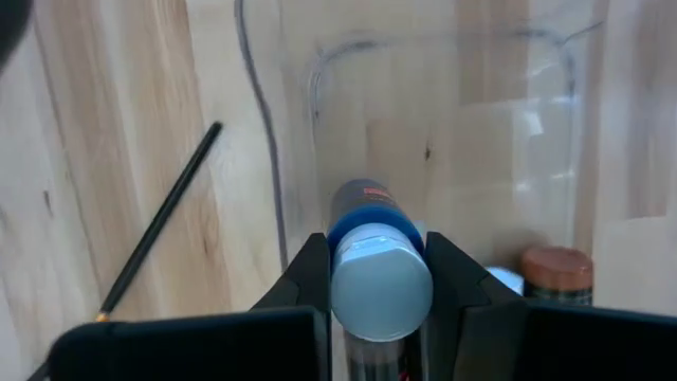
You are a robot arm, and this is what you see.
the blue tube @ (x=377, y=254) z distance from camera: 8.4cm
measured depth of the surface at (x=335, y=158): 19.0cm
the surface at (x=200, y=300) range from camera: 20.4cm
